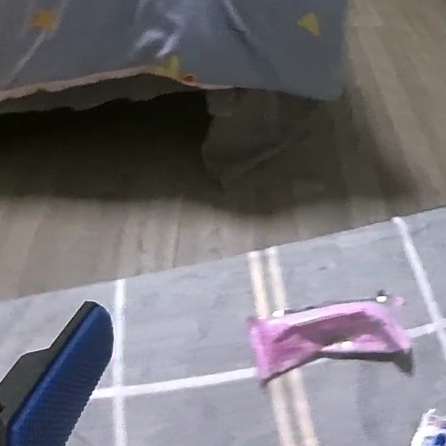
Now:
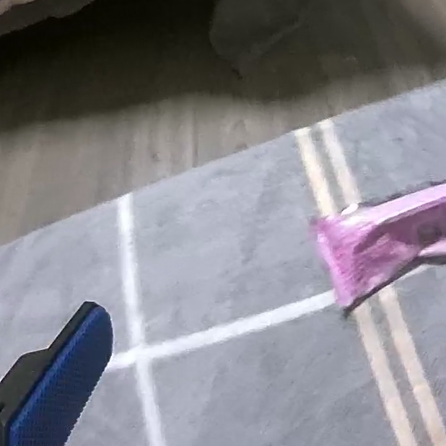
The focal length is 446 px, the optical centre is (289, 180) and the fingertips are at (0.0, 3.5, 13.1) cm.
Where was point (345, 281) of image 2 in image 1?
[265, 361]
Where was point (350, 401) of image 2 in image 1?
[258, 443]
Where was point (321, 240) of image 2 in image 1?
[253, 332]
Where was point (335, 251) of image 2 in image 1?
[262, 340]
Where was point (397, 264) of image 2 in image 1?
[304, 354]
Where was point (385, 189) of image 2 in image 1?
[305, 302]
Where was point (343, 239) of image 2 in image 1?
[267, 333]
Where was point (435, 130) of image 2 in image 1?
[351, 264]
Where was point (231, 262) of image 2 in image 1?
[190, 338]
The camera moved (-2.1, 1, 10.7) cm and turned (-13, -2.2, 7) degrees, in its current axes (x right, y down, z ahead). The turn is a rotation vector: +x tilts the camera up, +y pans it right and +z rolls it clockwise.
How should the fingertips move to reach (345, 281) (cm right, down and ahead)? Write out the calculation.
Same point in image 1: (265, 361)
Lens distortion: large, but it has little effect on this depth
Corrected for the turn = (265, 361) rotated by (13, 2.2, -7) degrees = (298, 252)
Parallax in x = 298 - 345 = -47 px
Pixels from centre = 298 - 289 = 9 px
Depth = (focal length · move right - pixels from centre · move ahead) / parallax = (446 · (-2.1) - 9 · 10.7) / (-47) = (-936.6 - 96.3) / (-47) = -1032.9 / (-47) = 22.0 cm
Right of the camera = (x - centre x) · depth / focal length = (345 - 289) · 22.0 / 446 = 2.8 cm
Down from the camera = (y - centre y) · depth / focal length = (281 - 180) · 22.0 / 446 = 5.0 cm
Offset = (right, down, depth) - fingertips = (2.8, 5.0, 22.0) - (0.0, 3.5, 13.1) = (2.8, 1.5, 8.9) cm
Is that point where the fingertips would close? no
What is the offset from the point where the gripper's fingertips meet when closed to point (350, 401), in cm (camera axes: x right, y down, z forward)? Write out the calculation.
Same point in image 1: (258, 443)
Lens distortion: too large to triangulate
Estimated depth ≈ 19.3 cm
Right of the camera ≈ 2.9 cm
Down from the camera ≈ 10.6 cm
Offset = (right, down, depth) - fingertips = (2.9, 10.6, 19.3) - (0.0, 3.5, 13.1) = (2.9, 7.1, 6.2) cm
Is that point where the fingertips would close? no
